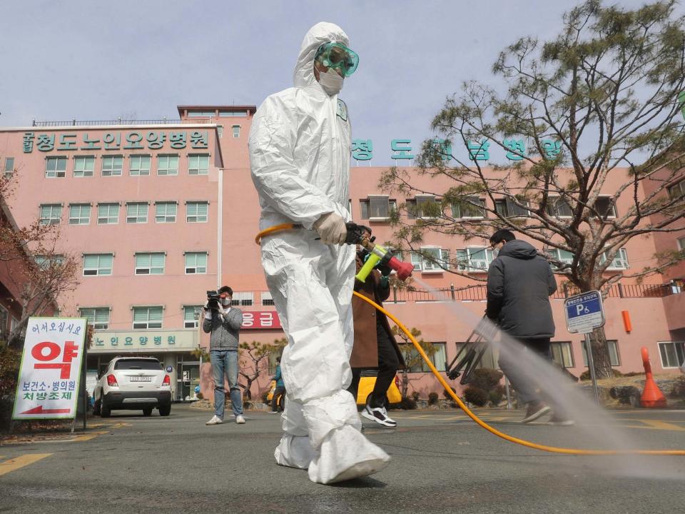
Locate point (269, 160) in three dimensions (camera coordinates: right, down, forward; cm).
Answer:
(-35, -45, 267)

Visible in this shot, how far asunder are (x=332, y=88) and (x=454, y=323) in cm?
2289

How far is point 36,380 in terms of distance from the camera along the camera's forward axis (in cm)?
648

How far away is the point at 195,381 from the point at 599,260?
71.9 ft

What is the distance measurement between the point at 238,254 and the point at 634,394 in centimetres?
2342

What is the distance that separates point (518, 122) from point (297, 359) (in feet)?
40.3

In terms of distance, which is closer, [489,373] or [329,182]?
[329,182]

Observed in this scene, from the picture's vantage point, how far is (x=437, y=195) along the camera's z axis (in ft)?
53.0

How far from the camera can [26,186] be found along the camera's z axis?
33062mm

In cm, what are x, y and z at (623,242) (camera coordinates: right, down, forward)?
(754, -39, 1513)

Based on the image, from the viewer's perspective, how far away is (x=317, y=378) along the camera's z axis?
2.30m

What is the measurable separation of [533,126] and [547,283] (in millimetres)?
8964

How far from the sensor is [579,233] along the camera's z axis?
522 inches

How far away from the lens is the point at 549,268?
551cm

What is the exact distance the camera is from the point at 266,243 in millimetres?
2721

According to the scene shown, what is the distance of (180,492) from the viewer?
78.9 inches

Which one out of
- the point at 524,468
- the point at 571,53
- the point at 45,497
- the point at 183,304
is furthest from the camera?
the point at 183,304

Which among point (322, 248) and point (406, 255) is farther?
point (406, 255)

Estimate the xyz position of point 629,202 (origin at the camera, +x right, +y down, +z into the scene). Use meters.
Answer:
(15.96, -3.03, 31.30)

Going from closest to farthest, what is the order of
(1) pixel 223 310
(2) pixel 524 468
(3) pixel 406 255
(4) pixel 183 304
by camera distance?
(2) pixel 524 468 < (1) pixel 223 310 < (3) pixel 406 255 < (4) pixel 183 304

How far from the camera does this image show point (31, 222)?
105ft

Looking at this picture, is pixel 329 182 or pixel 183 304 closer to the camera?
pixel 329 182

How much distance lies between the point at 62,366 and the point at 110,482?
5058mm
